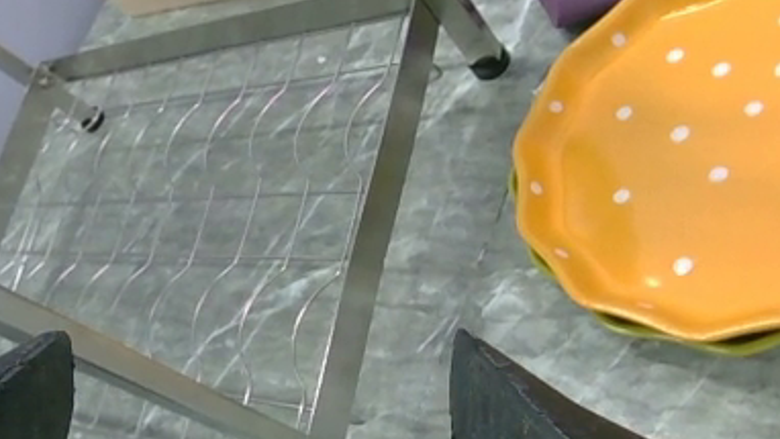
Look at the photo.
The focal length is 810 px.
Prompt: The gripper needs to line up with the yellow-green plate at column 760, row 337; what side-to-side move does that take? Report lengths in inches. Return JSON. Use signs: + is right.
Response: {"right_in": 7.7}

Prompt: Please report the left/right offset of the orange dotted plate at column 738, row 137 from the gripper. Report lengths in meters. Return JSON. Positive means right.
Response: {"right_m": 0.204}

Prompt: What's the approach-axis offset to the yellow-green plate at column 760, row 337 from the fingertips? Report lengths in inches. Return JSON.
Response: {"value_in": 3.9}

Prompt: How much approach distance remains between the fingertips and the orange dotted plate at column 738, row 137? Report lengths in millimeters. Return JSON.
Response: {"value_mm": 186}

